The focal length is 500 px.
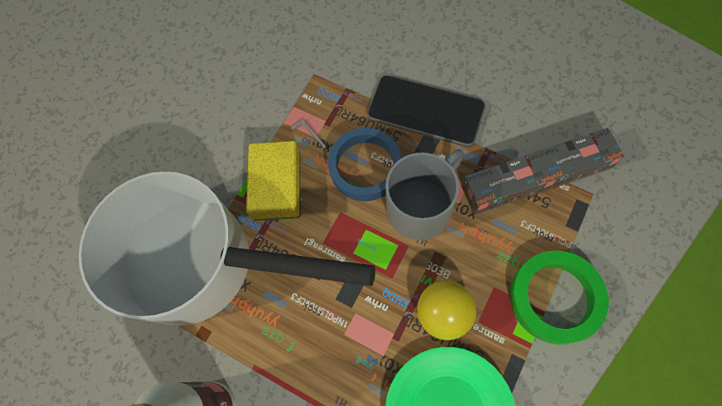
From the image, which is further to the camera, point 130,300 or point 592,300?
point 130,300

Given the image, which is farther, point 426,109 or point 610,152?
point 426,109

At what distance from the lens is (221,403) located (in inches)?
21.17

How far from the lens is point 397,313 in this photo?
2.004 ft

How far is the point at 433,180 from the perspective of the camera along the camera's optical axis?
2.123 ft

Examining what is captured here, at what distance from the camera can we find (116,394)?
0.601 m

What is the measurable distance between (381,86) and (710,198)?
45.1cm

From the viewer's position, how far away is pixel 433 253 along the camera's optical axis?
0.633 meters

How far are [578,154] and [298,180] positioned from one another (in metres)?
0.358

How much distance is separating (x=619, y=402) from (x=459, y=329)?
1.133m

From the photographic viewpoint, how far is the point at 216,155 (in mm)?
699

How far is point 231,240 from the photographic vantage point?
57.1cm

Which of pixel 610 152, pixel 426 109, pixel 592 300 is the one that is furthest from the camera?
pixel 426 109

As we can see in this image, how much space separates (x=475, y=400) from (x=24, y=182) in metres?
0.668

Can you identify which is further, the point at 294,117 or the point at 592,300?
the point at 294,117

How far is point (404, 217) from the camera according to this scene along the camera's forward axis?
571 mm

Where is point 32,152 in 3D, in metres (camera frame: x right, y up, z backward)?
(-0.471, 0.072, -0.719)

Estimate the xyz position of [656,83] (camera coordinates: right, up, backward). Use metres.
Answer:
(0.411, 0.166, -0.694)

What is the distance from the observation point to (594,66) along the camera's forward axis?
0.709m

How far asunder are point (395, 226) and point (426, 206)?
52 millimetres

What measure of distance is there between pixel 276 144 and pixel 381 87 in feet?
0.566

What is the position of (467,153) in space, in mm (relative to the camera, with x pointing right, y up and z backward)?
(144, 67, -675)

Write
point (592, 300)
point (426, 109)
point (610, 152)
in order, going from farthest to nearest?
point (426, 109) → point (610, 152) → point (592, 300)
